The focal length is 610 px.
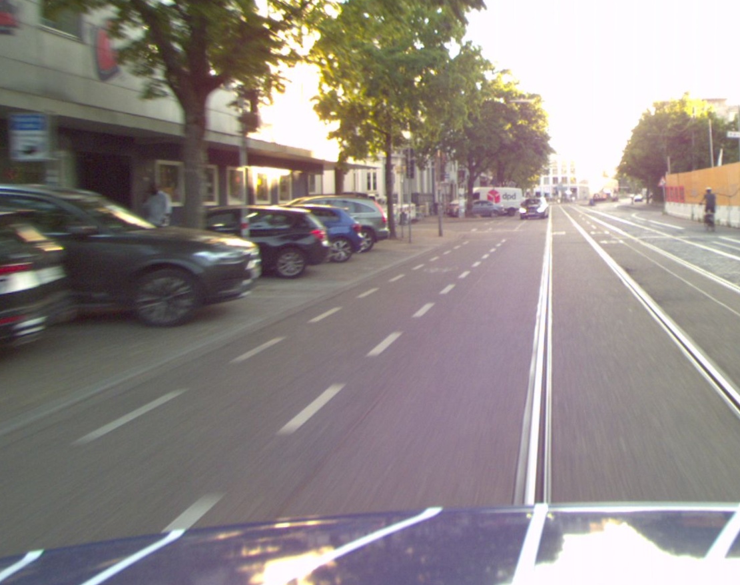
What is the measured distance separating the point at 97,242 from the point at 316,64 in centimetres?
937

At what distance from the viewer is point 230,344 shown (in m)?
8.43

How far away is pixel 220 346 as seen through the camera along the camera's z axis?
8335 mm

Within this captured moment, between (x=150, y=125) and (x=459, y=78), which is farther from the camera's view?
(x=459, y=78)

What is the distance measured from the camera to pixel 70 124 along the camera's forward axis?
13.5 meters

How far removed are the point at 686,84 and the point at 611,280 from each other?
6538 centimetres

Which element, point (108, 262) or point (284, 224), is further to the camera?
point (284, 224)

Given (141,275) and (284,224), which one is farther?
(284,224)

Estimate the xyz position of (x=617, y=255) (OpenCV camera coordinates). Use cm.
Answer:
(666, -90, 1527)

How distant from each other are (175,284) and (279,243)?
453 cm

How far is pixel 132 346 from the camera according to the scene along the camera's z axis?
8.51m

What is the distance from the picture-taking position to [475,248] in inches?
783

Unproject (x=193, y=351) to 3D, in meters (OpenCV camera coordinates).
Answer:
(-1.88, 0.62, 8.17)

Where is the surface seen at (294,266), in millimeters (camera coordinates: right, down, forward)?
(-1310, -578, 13156)

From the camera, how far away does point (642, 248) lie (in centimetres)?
1687

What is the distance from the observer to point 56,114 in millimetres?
12902

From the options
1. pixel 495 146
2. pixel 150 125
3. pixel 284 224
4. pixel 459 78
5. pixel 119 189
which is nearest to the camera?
pixel 284 224

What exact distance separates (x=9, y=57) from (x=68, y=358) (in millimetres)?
8833

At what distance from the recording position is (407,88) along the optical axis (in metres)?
20.3

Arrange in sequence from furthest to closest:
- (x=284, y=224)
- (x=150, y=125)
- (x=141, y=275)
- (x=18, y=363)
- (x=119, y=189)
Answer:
(x=119, y=189), (x=150, y=125), (x=284, y=224), (x=141, y=275), (x=18, y=363)

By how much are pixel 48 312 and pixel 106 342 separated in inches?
54.3

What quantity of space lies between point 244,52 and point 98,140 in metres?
5.38

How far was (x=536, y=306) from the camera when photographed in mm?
8808
